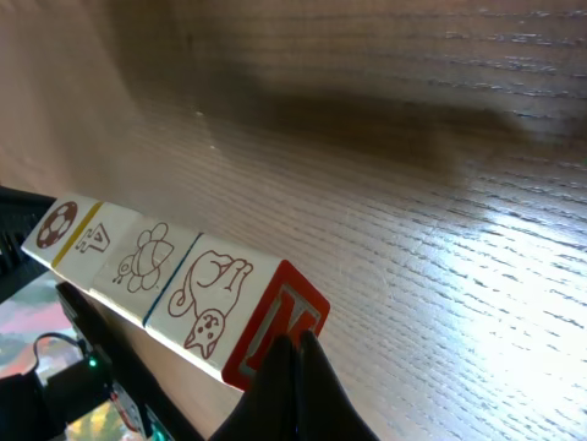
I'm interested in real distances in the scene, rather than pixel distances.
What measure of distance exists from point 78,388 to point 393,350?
44.7 cm

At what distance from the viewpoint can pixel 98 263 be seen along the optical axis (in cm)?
12.7

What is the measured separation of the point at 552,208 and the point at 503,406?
0.069 m

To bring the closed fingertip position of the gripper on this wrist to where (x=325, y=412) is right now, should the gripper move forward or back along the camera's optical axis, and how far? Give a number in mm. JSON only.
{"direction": "back", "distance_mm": 34}

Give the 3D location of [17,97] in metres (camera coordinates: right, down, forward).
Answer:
(-0.323, -0.144, 0.454)

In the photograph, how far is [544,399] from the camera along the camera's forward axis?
118mm

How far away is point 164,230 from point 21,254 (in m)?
0.090

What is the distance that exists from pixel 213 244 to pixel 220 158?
93mm

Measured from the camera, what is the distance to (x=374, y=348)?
16.2 centimetres

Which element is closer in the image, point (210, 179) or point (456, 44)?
point (456, 44)

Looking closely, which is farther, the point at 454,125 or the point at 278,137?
the point at 278,137

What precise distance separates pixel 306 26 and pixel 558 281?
107 mm

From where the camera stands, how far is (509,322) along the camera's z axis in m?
0.117

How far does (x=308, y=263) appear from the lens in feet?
0.572

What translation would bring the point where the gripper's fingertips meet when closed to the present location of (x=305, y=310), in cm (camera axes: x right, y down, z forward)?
(0.5, -1.1, 0.7)

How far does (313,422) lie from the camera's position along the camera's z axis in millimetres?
59

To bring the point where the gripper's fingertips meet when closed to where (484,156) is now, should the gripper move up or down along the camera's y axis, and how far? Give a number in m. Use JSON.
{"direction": "up", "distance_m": 0.051}

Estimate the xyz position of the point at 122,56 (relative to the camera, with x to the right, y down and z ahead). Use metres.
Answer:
(-0.101, -0.097, 0.232)

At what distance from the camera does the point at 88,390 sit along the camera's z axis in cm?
46.4

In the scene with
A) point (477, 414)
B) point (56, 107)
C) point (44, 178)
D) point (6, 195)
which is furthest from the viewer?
point (44, 178)

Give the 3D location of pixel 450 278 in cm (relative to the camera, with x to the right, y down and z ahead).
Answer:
(5.0, 1.8, 12.6)

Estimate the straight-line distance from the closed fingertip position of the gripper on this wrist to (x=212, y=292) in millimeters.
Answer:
25

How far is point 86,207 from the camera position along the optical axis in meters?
0.147

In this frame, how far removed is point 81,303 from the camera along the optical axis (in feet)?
1.868

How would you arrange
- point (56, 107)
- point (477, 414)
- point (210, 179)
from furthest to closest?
point (56, 107) > point (210, 179) > point (477, 414)

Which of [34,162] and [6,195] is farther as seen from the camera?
[34,162]

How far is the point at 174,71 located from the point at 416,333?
165mm
